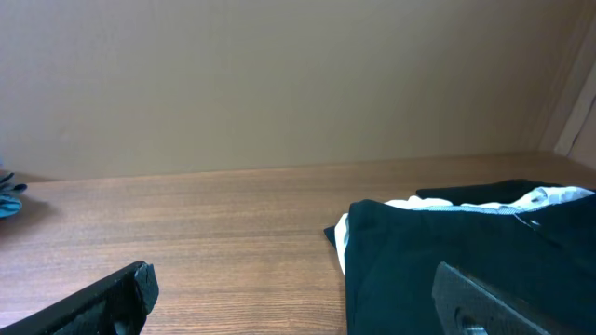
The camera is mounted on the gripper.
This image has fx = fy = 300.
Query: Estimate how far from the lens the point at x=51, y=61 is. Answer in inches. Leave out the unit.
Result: 20.7
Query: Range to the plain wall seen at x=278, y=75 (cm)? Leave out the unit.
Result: 54.4
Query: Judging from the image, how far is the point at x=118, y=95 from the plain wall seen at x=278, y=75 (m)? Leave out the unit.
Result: 0.298
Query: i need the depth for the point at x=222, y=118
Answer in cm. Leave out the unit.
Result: 57.9
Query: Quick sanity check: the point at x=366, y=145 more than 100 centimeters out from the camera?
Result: No.
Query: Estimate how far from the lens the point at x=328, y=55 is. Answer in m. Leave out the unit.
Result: 0.528
